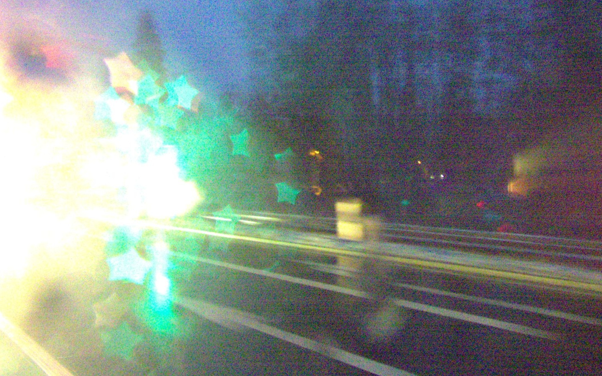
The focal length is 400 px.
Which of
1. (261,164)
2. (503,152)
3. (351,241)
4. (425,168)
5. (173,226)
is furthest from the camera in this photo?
(425,168)

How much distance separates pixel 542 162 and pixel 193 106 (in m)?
55.7

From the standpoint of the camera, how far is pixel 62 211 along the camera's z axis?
2244 cm

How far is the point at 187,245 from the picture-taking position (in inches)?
596

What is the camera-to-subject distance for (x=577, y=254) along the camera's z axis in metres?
9.32

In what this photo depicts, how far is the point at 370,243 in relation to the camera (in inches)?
367

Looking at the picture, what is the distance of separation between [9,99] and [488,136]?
295 feet

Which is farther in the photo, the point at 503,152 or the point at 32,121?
the point at 32,121

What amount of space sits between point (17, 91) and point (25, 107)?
3.13m

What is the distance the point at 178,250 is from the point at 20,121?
8046cm

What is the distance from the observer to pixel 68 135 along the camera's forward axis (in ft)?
207

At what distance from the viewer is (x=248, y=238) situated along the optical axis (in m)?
10.7

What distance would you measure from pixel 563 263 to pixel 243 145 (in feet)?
76.0

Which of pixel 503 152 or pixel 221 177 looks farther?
pixel 221 177

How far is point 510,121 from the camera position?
2102cm

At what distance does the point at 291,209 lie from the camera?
3174 centimetres

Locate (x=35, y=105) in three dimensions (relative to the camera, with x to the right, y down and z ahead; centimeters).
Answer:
(-5165, -1559, 7805)

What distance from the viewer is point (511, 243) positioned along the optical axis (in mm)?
10397

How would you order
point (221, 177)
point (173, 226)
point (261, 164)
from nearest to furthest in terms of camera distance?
1. point (173, 226)
2. point (261, 164)
3. point (221, 177)

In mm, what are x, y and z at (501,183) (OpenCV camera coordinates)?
(33952, -798, 67000)

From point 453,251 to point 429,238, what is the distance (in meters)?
3.20

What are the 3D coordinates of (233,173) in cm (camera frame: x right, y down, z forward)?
(-586, -121, 3459)

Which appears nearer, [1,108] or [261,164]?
[261,164]
